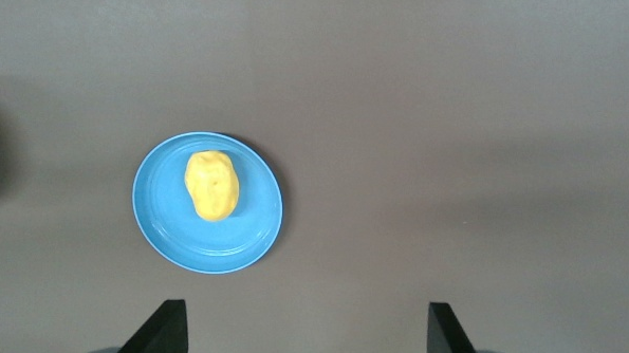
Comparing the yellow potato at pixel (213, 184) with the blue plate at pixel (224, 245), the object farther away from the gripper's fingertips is the blue plate.
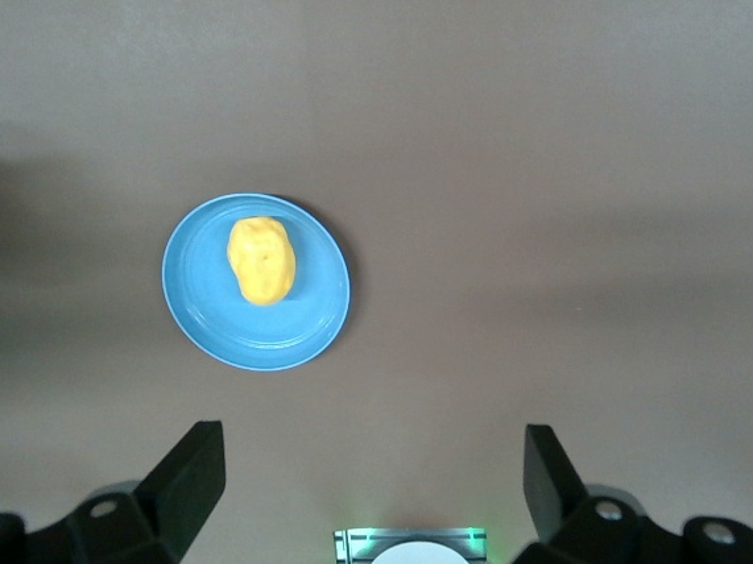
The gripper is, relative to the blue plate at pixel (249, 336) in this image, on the right.
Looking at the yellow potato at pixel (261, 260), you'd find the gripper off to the right in this shot.
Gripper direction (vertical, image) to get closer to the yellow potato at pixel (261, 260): up.
